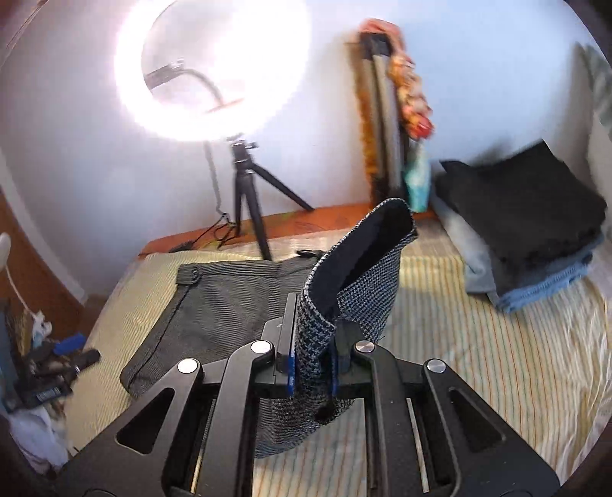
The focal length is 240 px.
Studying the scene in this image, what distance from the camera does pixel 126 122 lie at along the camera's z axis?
358 mm

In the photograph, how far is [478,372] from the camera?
15.1 cm

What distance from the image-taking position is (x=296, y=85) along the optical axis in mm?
321

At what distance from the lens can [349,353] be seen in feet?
0.245

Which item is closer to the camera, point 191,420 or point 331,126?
point 191,420

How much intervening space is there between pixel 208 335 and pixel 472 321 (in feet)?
0.968

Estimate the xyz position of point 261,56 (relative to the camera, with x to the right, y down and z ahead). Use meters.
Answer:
(-0.063, -0.260, 0.249)

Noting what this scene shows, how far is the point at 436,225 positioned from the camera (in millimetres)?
337

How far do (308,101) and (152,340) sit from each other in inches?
17.32

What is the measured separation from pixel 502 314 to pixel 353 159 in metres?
0.349

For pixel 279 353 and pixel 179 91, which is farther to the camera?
pixel 179 91

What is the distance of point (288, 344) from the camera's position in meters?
0.080

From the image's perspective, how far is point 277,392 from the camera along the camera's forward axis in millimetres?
61

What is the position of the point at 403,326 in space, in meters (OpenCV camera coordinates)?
(0.097, 0.084, 0.212)

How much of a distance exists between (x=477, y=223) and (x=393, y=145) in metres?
0.170

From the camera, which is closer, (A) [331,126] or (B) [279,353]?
(B) [279,353]

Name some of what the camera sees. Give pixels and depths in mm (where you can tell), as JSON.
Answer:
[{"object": "pants", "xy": [356, 283]}, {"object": "ring light", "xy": [214, 65]}, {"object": "black tripod", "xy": [253, 207], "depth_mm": 356}]

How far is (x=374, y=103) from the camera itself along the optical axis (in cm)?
31.2
